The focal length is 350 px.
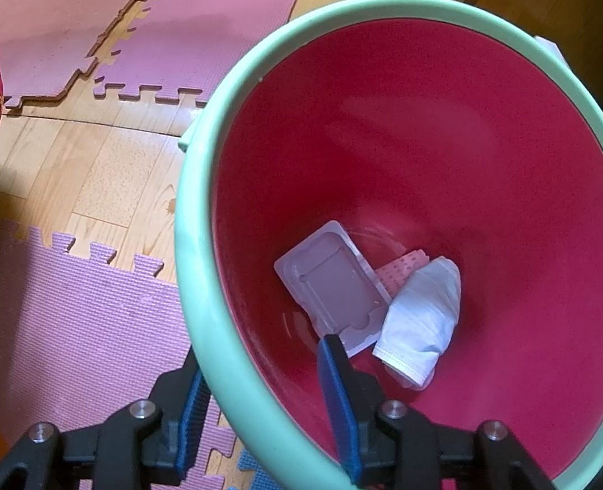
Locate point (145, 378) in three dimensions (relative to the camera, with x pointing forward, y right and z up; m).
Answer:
(0.305, -0.156, -0.136)

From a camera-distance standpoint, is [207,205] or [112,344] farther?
[112,344]

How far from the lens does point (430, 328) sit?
0.881 feet

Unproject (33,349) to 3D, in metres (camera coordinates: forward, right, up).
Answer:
(0.292, -0.302, -0.119)

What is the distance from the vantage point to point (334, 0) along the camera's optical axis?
0.491m

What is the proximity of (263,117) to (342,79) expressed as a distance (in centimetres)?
6.0

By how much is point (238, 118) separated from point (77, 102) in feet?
1.364

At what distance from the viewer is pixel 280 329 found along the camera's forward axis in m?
0.295

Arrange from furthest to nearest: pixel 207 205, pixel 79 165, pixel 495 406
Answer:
pixel 79 165 → pixel 495 406 → pixel 207 205

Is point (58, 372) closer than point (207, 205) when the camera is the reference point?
No

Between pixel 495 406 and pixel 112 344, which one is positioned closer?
pixel 495 406

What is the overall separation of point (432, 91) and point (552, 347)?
0.620 feet

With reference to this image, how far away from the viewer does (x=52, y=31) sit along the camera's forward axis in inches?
16.21

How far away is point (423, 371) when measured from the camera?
0.256 metres

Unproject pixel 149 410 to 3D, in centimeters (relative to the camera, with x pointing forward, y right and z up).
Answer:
(7.5, -3.8, -4.3)

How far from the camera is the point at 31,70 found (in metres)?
0.384

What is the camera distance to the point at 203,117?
0.362 feet

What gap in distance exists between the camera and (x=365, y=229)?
1.139 ft

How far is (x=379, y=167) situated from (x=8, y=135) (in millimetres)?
516

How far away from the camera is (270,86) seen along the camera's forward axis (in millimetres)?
141

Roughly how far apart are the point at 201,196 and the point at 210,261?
0.021 meters

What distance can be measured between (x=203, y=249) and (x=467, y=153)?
0.728 feet

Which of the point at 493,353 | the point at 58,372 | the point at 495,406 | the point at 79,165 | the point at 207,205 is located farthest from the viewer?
the point at 79,165
